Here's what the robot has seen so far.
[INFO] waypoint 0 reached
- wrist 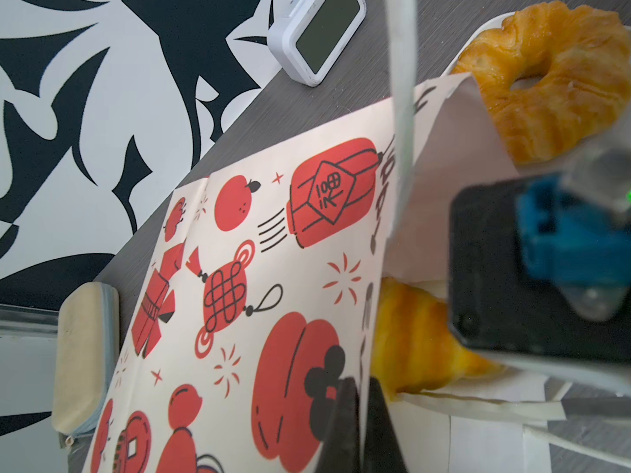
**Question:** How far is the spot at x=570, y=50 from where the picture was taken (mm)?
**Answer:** 192 mm

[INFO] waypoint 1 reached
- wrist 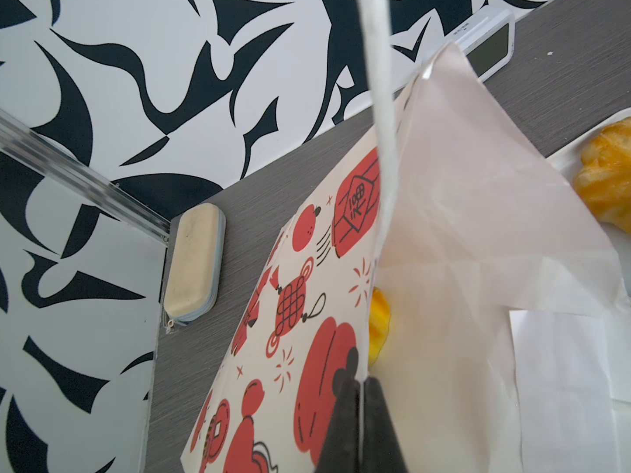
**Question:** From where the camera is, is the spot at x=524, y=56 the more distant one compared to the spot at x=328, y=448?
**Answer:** yes

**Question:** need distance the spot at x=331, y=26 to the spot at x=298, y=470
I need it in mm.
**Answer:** 527 mm

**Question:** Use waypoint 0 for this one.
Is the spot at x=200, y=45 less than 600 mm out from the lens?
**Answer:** yes

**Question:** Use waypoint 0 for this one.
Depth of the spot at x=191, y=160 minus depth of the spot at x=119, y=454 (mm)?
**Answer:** 332 mm

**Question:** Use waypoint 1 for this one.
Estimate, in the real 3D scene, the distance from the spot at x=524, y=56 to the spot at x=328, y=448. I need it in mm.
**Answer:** 559 mm

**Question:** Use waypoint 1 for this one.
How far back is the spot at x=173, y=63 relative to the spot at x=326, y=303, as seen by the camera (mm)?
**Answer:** 342 mm

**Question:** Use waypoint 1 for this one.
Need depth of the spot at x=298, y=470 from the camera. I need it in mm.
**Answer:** 109 mm

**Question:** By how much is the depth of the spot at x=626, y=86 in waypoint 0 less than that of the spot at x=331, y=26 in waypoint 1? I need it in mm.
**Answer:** 285 mm

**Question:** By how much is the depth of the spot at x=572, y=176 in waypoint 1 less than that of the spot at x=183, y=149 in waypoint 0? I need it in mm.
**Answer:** 235 mm

